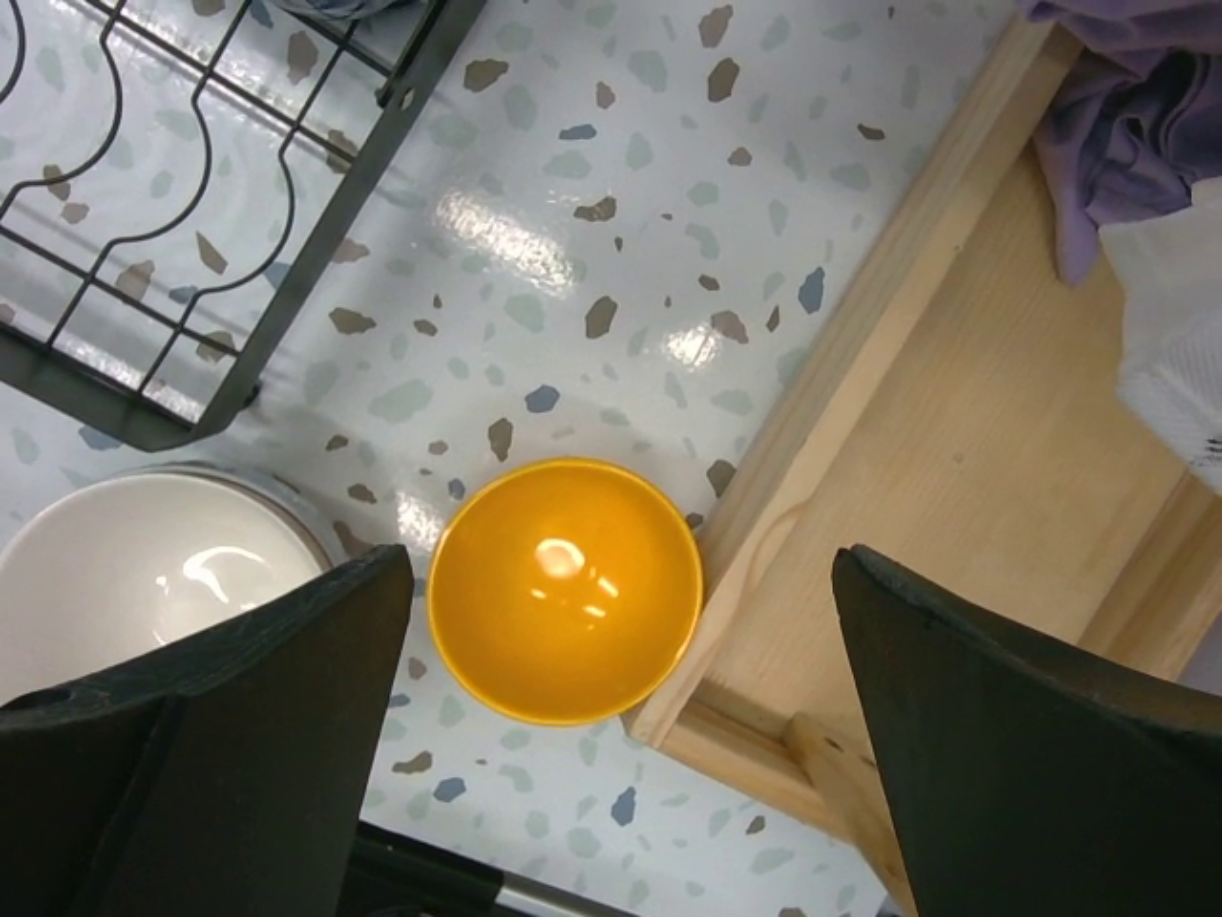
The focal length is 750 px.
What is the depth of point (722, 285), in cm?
35.0
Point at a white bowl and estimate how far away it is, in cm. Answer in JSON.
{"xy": [153, 572], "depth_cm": 29.1}
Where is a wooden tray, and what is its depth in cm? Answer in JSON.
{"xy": [955, 478], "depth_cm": 38.0}
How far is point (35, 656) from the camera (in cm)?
25.9
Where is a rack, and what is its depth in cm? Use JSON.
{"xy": [193, 209], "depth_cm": 30.8}
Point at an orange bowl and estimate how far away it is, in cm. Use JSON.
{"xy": [564, 589], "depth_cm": 33.5}
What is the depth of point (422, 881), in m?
0.37
